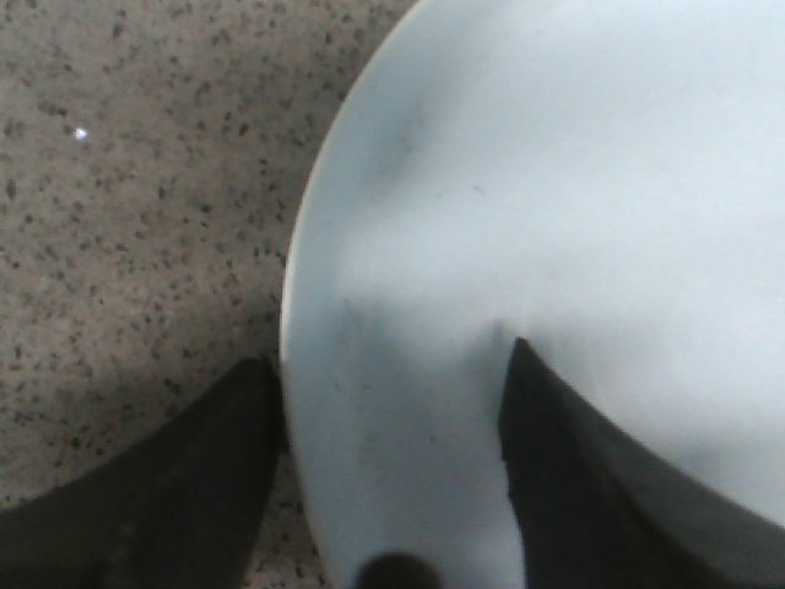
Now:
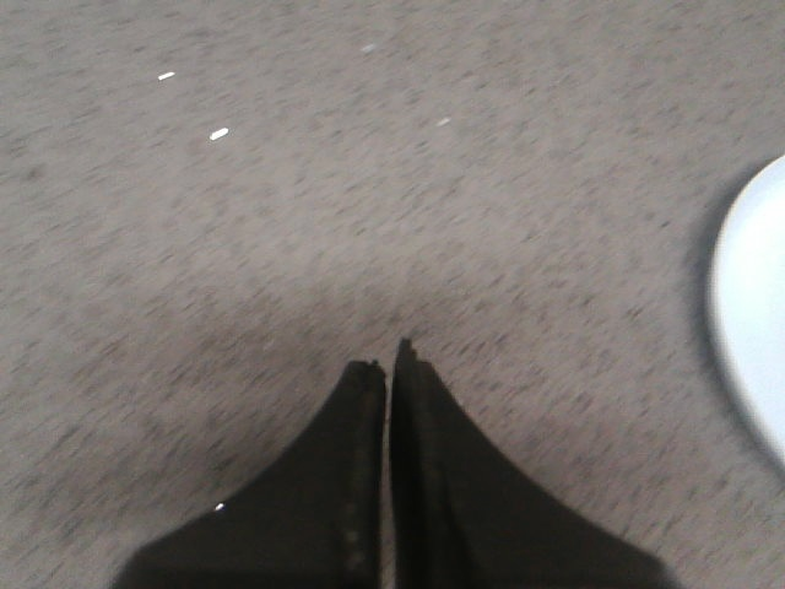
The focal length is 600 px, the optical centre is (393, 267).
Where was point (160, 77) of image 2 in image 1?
out of view
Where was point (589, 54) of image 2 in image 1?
out of view
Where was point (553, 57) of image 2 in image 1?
out of view
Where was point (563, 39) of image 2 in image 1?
out of view
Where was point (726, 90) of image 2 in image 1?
out of view
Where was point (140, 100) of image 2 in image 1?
out of view
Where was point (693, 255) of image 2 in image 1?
out of view
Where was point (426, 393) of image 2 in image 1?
on the gripper
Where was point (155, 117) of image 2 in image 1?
out of view
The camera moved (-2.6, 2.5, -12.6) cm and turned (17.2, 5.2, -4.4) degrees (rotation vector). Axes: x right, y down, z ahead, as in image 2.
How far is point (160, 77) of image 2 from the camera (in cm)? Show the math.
Same point in image 1: out of view, so can't triangulate
Depth by eye: about 27.3 cm
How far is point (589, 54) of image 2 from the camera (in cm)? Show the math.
Same point in image 1: out of view, so can't triangulate
Depth by eye: about 30.1 cm
